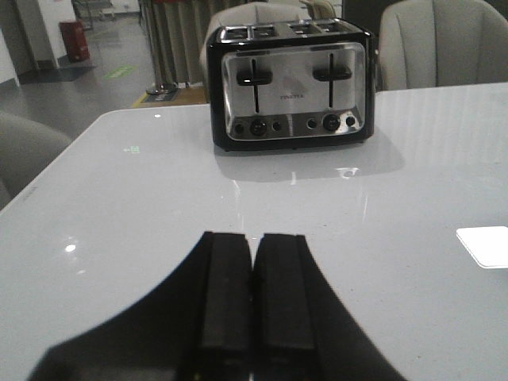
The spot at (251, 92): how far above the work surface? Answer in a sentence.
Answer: Its height is 10.2 cm.
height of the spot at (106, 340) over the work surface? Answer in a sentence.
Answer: Its height is 20.4 cm.
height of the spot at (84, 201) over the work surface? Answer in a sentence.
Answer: Its height is 0.0 cm.
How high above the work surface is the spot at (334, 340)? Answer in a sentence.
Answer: Its height is 19.6 cm.
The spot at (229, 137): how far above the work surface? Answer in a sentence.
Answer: It's 3.3 cm up.
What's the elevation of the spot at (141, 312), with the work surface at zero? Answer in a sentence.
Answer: Its height is 20.1 cm.
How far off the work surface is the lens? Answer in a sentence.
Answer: The camera is at 25.7 cm.
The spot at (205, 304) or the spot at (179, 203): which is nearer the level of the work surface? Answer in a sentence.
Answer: It's the spot at (179, 203).
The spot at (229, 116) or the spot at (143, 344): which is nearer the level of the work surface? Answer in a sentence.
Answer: It's the spot at (229, 116).
